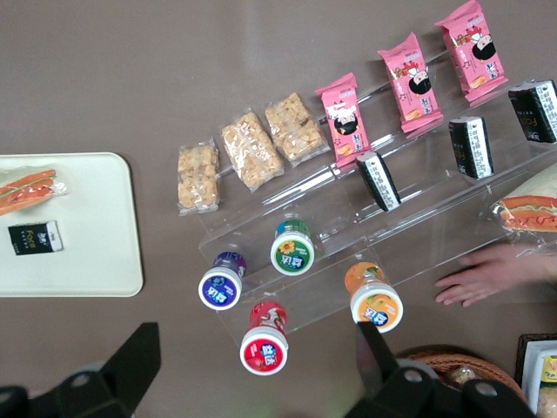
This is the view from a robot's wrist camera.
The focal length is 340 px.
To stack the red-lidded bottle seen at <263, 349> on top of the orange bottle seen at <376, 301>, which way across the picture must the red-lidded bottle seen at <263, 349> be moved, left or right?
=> Right.
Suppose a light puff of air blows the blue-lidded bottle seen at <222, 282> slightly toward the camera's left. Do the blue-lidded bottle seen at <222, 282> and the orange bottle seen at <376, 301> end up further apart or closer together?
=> Further apart.
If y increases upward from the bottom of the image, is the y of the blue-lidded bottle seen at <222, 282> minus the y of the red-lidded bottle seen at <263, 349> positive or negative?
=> Positive.
